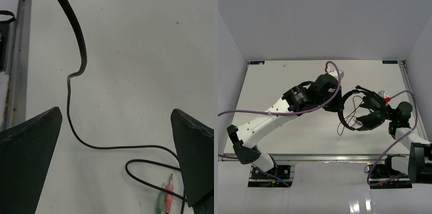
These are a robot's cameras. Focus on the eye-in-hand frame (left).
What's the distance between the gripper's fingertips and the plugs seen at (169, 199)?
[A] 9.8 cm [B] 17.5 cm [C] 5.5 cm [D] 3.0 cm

[B]

